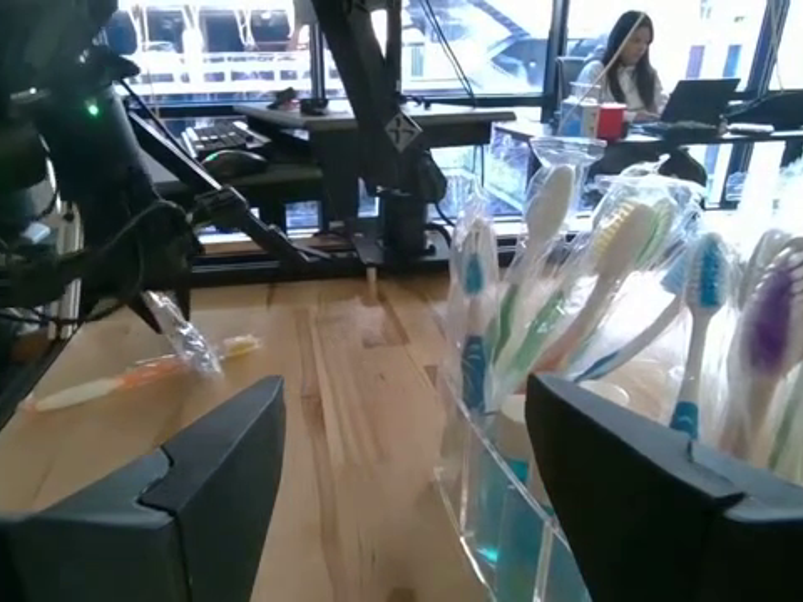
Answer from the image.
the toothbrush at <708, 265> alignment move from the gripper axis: 10.9 cm to the right / 0.1 cm up
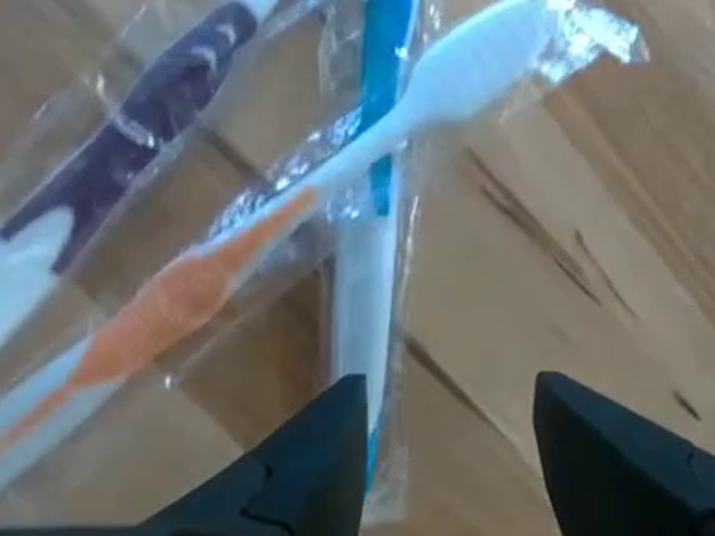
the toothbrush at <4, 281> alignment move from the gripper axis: 7.8 cm to the left / 2.1 cm up
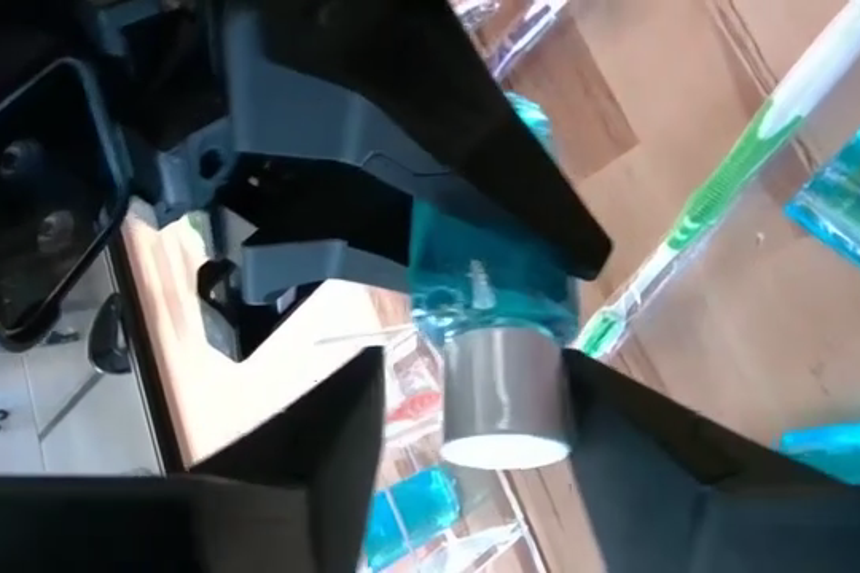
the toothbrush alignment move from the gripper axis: 12.6 cm to the right / 7.9 cm up
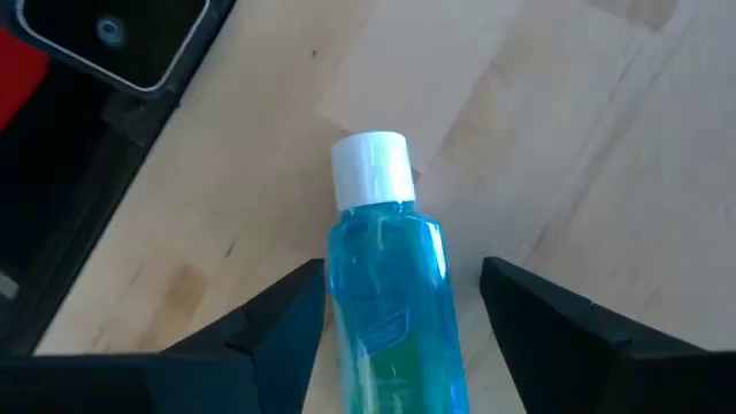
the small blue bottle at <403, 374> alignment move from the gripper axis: 0.4 cm to the left / 0.7 cm down
